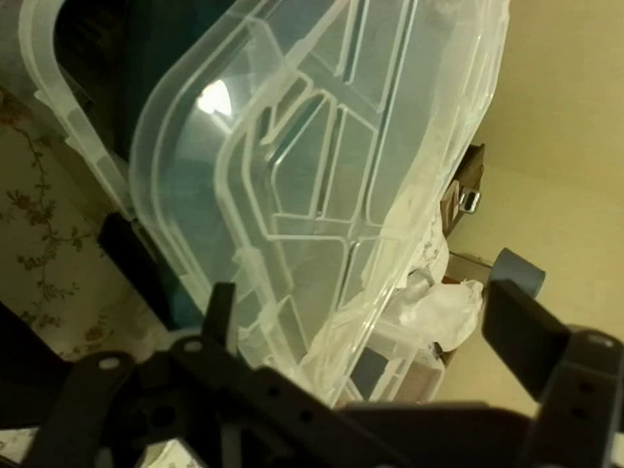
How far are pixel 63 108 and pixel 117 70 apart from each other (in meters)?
0.290

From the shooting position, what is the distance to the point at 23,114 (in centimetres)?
42.0

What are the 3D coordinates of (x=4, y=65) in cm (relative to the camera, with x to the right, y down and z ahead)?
(-26.6, -14.5, 39.4)

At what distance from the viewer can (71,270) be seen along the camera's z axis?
51.0 centimetres

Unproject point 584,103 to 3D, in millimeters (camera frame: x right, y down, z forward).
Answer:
(1134, -546, 2097)

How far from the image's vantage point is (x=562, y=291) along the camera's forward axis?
2.112 m

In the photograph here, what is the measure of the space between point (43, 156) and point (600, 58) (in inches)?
83.36

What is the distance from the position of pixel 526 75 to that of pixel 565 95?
17.9cm

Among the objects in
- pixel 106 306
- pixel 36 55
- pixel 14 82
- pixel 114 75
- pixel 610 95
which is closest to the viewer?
pixel 36 55

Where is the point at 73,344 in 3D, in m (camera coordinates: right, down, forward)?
(-0.281, 0.131, 0.541)

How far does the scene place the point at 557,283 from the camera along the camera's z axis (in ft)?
7.008

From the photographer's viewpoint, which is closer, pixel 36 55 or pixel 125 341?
pixel 36 55

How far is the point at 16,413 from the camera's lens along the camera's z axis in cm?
40.0

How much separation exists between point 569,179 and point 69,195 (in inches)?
95.22

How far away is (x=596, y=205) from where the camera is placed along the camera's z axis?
2.284 metres

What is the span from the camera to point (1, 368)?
35.5cm

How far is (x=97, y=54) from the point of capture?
45.0 cm

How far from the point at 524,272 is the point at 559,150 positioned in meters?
0.754

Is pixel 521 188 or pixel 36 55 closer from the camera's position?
pixel 36 55

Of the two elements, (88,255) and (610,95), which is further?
(610,95)

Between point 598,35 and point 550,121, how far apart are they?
0.424 meters

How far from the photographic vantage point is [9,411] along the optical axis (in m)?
0.393

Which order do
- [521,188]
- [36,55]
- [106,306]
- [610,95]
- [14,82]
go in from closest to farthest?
1. [36,55]
2. [14,82]
3. [106,306]
4. [610,95]
5. [521,188]
